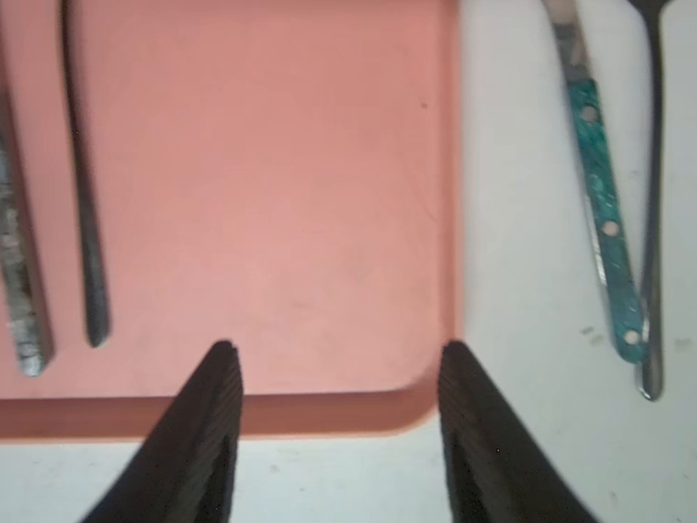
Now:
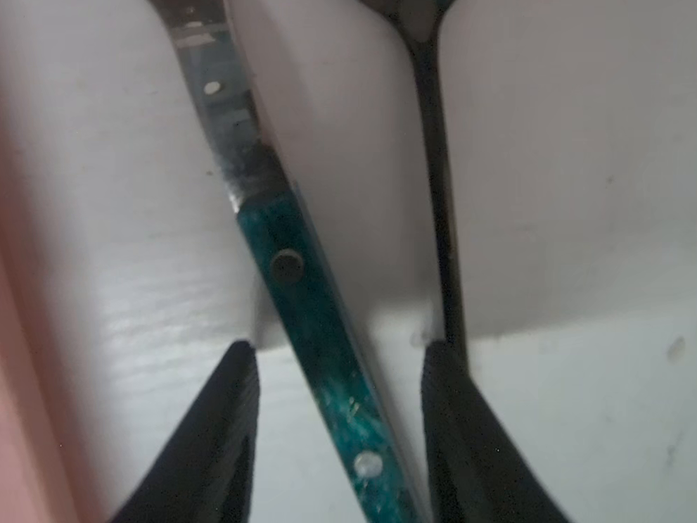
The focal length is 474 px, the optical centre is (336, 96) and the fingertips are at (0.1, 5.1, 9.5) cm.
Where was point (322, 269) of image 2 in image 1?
[602, 119]
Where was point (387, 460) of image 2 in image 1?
[619, 230]
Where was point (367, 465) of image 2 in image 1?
[610, 229]
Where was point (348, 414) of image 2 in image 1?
[599, 192]
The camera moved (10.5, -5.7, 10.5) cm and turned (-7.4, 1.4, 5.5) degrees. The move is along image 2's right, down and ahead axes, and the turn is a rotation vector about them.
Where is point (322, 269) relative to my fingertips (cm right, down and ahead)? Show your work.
Match in image 1: (602, 119)
Lens distortion: small
Without the rotation = (602, 119) rotated by (7.4, -1.4, -5.5) degrees = (586, 33)
Disparity in x = 586 - 322 = 264 px
Pixels from centre = 586 - 336 = 250 px
Depth = (focal length · move right - pixels from centre · move ahead) / disparity = (474 · 10.5 - 250 · 10.5) / 264 = (4977 - 2625) / 264 = 2352 / 264 = 8.9 cm
Right of the camera ≈ -0.3 cm
Down from the camera ≈ 3.0 cm
Offset = (right, down, depth) - fingertips = (-0.3, 3.0, 8.9) - (0.1, 5.1, 9.5) = (-0.4, -2.1, -0.6) cm
Between the fingers? no
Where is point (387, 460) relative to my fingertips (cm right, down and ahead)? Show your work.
Match in image 1: (619, 230)
Lens distortion: small
Without the rotation = (619, 230) rotated by (7.4, -1.4, -5.5) degrees = (605, 139)
Disparity in y = 139 - 460 = -321 px
Pixels from centre = 139 - 96 = 43 px
Depth = (focal length · move down - pixels from centre · move ahead) / disparity = (474 · (-5.7) - 43 · 10.5) / (-321) = (-2701.8 - 451.5) / (-321) = -3153.3 / (-321) = 9.8 cm
Right of the camera ≈ 1.1 cm
Down from the camera ≈ 7.0 cm
Offset = (right, down, depth) - fingertips = (1.1, 7.0, 9.8) - (0.1, 5.1, 9.5) = (1.0, 1.9, 0.3) cm
Between the fingers? no
